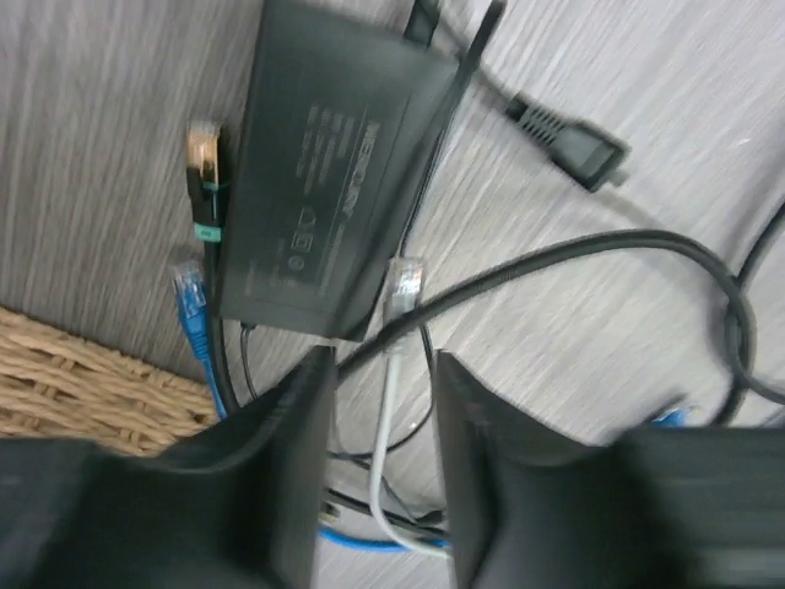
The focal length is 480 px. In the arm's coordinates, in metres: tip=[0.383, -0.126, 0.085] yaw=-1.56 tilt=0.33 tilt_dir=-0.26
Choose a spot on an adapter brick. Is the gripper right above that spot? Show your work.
Adapter brick: pixel (331, 172)
Going straight down, the gripper lands at: (374, 294)
Error right in the image ≈ -0.013 m
Error up in the image ≈ 0.047 m
Image right, in the arm's axes = (cos(yaw), sin(yaw)) = (cos(-1.56), sin(-1.56)) = (0.011, -1.000)
Image up, in the arm's axes = (-sin(yaw), cos(yaw)) = (1.000, 0.011)
Move = error right × image right + error up × image up = -0.013 × (0.011, -1.000) + 0.047 × (1.000, 0.011) = (0.047, 0.014) m
Target = tip + move = (0.383, -0.126) + (0.047, 0.014) = (0.430, -0.112) m
Length of the move = √(0.047² + 0.014²) = 0.049 m
Lined up (within 0.02 m)? 0.049 ≥ 0.02, so no
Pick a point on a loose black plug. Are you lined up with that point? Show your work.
Loose black plug: pixel (570, 141)
Going straight down, the gripper lands at: (374, 294)
Error right in the image ≈ 0.077 m
Error up in the image ≈ 0.049 m
Image right, in the arm's axes = (cos(yaw), sin(yaw)) = (cos(-1.56), sin(-1.56)) = (0.011, -1.000)
Image up, in the arm's axes = (-sin(yaw), cos(yaw)) = (1.000, 0.011)
Move = error right × image right + error up × image up = 0.077 × (0.011, -1.000) + 0.049 × (1.000, 0.011) = (0.050, -0.076) m
Target = tip + move = (0.383, -0.126) + (0.050, -0.076) = (0.433, -0.202) m
Length of the move = √(0.050² + (-0.076)²) = 0.091 m
Lined up (within 0.02 m)? 0.091 ≥ 0.02, so no
